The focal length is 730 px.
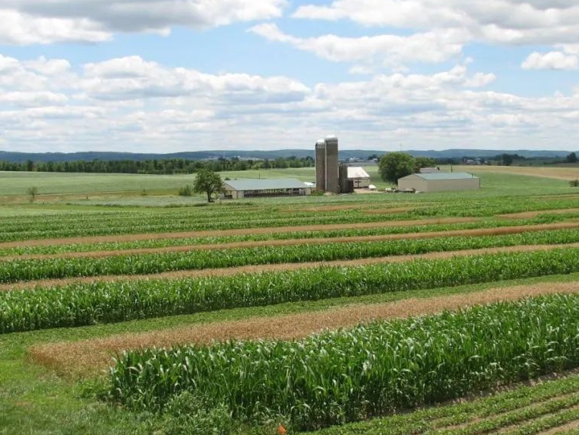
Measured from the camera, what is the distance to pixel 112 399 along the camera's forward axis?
13910 mm

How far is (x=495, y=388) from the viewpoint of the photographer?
46.0 ft

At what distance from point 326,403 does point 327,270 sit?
16.3 meters

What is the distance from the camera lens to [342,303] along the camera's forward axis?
25.0 metres

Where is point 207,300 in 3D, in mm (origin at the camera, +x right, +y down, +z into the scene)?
(-2759, 2774, 24514)

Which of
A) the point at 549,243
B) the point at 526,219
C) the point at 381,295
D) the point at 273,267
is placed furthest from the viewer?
the point at 526,219

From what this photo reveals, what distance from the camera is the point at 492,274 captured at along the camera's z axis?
29534 millimetres

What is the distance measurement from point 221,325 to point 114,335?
296 centimetres

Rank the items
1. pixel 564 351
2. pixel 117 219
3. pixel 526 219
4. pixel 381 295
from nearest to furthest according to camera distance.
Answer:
pixel 564 351
pixel 381 295
pixel 526 219
pixel 117 219

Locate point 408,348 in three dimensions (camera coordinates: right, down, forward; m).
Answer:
(2.30, 2.54, 13.93)

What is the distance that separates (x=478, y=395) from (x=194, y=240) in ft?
115

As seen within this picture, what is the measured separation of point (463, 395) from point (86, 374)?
25.9 feet

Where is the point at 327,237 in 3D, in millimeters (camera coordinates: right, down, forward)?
(2621, 1379, 49412)

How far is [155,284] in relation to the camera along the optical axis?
25.5 m

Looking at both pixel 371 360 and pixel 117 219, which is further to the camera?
pixel 117 219

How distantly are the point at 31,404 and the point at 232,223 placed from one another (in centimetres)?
4824

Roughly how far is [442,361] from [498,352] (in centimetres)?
157

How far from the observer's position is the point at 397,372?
1289 cm

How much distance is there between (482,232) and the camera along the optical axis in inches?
1887

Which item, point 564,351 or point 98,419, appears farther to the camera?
point 564,351

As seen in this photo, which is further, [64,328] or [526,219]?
[526,219]

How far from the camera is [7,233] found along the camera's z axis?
185 feet

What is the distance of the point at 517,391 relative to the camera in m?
13.3
